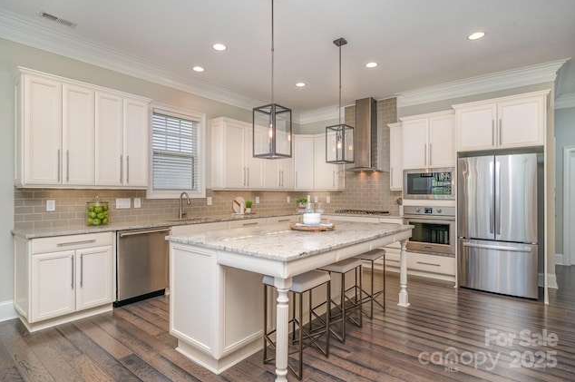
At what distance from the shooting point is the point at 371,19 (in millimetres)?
3020

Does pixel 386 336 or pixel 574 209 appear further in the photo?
pixel 574 209

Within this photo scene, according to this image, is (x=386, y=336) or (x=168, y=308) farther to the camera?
(x=168, y=308)

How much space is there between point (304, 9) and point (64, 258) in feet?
10.6

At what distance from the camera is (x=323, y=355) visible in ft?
7.99

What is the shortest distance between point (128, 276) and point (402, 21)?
3891mm

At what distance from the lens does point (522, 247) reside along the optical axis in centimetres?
378

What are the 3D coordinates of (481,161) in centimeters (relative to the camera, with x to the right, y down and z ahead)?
(250, -39, 403)

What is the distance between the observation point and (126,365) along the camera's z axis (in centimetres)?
228

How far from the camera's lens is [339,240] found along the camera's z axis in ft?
7.68

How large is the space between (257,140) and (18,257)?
259 cm

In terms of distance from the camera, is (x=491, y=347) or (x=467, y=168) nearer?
(x=491, y=347)

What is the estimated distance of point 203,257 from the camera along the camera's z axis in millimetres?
2236

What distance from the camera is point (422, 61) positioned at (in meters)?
3.96

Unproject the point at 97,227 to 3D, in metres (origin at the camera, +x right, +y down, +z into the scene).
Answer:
(-2.04, 0.39, 3.35)

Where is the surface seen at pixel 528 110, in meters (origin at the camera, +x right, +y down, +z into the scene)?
(2.95, -0.99, 3.81)

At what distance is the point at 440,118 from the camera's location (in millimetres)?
4568

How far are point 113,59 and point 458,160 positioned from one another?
15.1 ft

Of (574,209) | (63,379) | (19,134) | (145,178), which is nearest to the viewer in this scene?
(63,379)

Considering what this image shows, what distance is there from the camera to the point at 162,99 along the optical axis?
434cm

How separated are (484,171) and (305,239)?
2.93m

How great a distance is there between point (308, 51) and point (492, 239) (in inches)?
129

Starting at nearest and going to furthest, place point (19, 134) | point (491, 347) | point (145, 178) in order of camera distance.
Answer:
1. point (491, 347)
2. point (19, 134)
3. point (145, 178)
